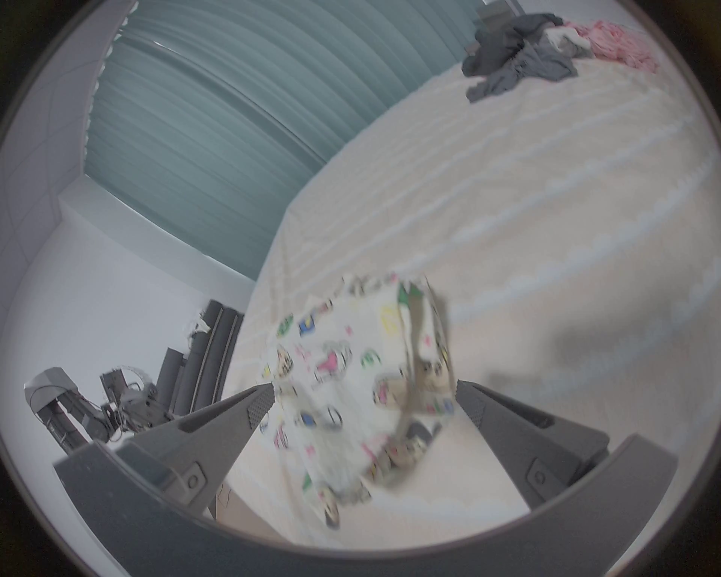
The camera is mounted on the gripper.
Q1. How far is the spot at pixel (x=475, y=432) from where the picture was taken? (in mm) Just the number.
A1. 103

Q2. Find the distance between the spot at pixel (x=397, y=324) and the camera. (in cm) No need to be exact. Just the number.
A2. 14

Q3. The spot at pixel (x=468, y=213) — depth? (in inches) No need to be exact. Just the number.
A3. 8

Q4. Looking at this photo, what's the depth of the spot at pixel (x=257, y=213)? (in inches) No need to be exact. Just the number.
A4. 62

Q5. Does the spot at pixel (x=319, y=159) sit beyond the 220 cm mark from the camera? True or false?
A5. false

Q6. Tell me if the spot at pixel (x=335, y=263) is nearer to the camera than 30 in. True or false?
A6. true

